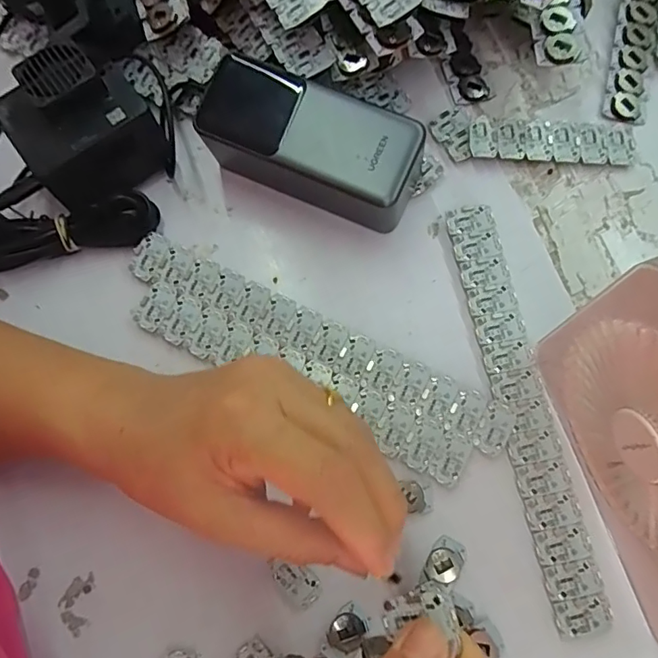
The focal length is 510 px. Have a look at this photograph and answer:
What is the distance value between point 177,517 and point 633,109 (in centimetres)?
37.6

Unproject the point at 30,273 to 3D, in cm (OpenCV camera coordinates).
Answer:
(-19.3, -3.5, 34.1)

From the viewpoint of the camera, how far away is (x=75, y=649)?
27.1 centimetres

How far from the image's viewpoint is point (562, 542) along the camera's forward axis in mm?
269

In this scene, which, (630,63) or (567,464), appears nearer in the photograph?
(567,464)

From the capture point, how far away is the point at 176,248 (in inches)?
12.98

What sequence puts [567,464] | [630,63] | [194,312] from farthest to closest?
[630,63]
[194,312]
[567,464]

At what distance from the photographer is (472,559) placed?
0.887 feet

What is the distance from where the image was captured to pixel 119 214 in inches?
13.09

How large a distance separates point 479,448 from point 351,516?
13.6 centimetres

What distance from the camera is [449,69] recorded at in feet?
1.194

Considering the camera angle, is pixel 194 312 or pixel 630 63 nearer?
pixel 194 312

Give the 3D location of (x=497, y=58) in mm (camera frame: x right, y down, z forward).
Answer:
(119, -189, 372)

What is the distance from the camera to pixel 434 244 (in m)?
0.332

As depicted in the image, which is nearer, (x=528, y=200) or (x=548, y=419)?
(x=548, y=419)

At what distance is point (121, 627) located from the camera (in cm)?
27.2

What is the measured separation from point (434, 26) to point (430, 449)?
0.265 m

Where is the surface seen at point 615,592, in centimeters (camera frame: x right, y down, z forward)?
(15.3, 14.0, 26.0)

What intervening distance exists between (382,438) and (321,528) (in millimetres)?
103

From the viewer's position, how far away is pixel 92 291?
333 mm

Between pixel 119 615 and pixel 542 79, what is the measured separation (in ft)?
1.422

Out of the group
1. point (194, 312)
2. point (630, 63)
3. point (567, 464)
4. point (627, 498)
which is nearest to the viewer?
point (627, 498)

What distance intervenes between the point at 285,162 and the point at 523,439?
0.208 meters
